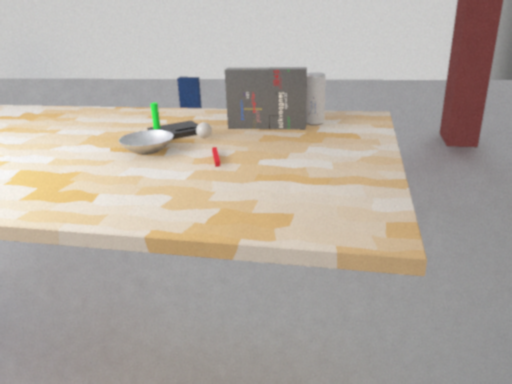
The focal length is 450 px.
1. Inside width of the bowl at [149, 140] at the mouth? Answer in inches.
4.8
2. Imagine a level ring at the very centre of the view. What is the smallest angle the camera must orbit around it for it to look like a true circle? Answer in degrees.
66
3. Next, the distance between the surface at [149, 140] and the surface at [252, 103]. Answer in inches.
11.2
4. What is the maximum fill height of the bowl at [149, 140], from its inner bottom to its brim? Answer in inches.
1.3
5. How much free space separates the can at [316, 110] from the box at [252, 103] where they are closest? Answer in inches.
0.5
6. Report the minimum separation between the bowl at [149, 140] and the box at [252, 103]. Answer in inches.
7.3
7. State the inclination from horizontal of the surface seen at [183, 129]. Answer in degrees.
5
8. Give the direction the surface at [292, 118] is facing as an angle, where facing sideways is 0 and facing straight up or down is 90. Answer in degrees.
0
